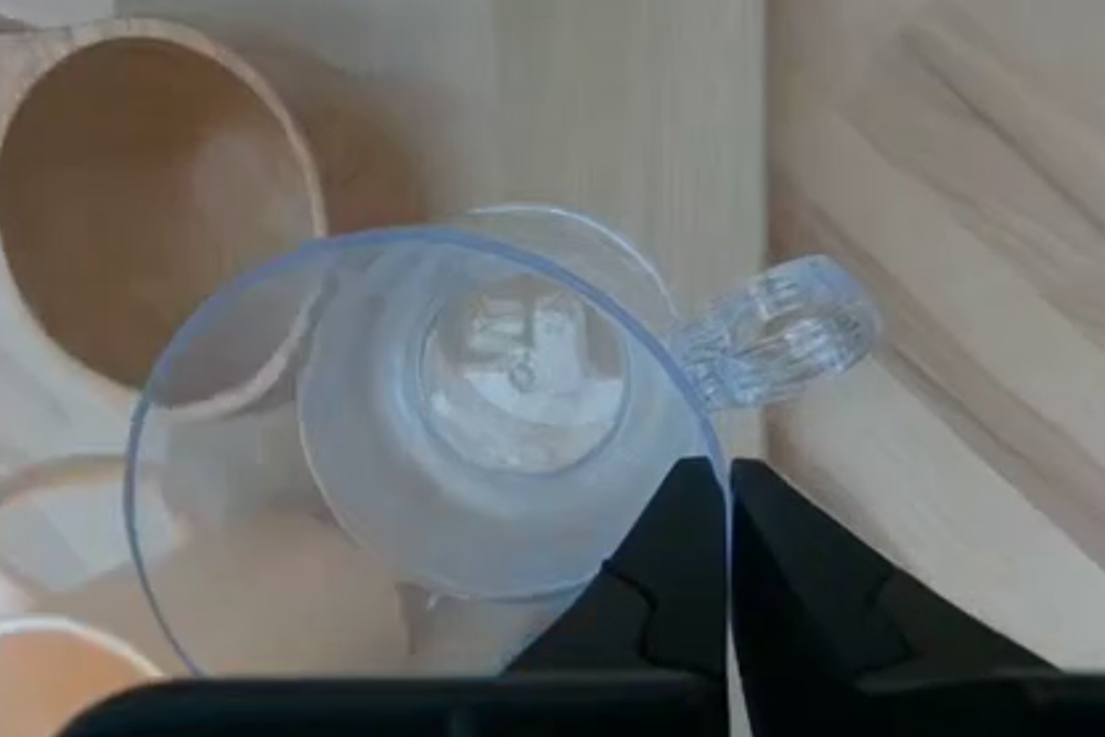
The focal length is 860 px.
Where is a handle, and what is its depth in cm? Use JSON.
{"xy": [785, 330], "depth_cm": 13.9}
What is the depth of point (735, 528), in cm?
8.8
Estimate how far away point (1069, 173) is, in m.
0.243
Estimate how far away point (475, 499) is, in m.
0.165
